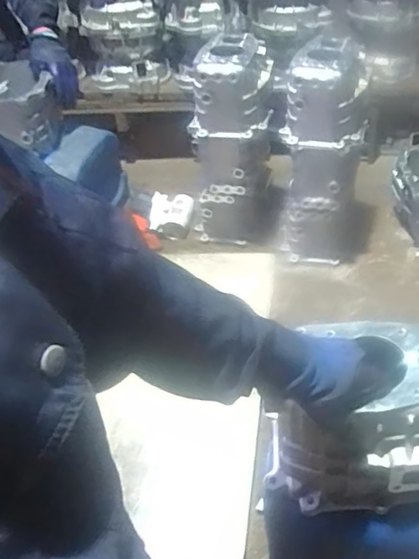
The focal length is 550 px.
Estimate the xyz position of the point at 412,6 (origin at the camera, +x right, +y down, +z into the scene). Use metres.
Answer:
(0.914, -1.231, 2.249)

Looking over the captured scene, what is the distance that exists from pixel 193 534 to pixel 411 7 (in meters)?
2.304

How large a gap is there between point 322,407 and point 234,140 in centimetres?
89.9

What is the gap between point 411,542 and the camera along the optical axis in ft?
2.124

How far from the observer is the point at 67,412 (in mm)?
267

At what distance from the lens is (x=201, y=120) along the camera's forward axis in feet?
4.103

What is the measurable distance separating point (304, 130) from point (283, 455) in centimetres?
71.5

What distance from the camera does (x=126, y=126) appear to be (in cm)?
276.7

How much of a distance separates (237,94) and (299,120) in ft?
0.517

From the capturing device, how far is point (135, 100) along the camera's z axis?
2672mm

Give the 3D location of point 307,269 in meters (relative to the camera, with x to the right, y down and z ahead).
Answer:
(0.257, -0.029, 1.362)

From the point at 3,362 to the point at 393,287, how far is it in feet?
3.743

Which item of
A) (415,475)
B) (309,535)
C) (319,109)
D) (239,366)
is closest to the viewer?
(239,366)

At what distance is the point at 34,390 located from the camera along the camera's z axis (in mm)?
255

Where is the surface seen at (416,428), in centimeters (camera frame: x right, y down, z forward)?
(22.5, 15.8, 56.5)

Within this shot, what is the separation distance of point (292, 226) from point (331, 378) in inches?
36.38

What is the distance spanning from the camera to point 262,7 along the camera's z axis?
220.9cm

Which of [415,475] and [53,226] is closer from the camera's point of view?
[53,226]

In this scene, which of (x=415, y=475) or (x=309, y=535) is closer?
(x=415, y=475)

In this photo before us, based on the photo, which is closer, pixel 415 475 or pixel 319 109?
pixel 415 475

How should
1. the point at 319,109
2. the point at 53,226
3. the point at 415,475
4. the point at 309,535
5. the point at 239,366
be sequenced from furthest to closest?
the point at 319,109, the point at 309,535, the point at 415,475, the point at 239,366, the point at 53,226

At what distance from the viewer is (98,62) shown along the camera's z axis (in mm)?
2565

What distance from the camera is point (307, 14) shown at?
218.6 cm
